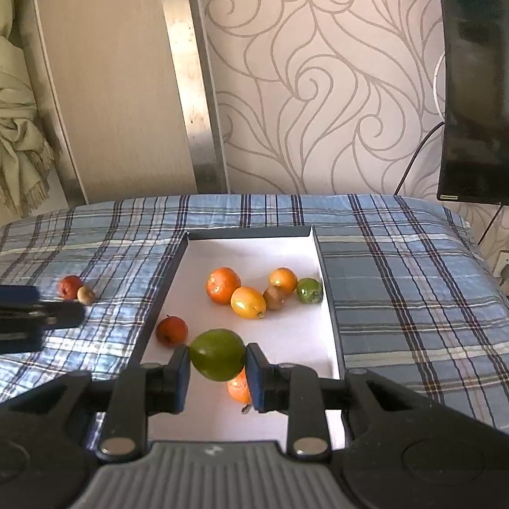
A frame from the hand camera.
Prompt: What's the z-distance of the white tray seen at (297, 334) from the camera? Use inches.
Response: 12.4 inches

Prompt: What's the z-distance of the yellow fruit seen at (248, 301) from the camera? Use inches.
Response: 12.8 inches

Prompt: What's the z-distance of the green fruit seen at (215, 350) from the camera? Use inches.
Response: 5.3 inches

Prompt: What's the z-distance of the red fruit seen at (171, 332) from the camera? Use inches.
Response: 12.2 inches

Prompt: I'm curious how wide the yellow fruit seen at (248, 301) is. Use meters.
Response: 0.036 meters

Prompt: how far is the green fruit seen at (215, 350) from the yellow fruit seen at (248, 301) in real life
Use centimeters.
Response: 19.5 centimeters

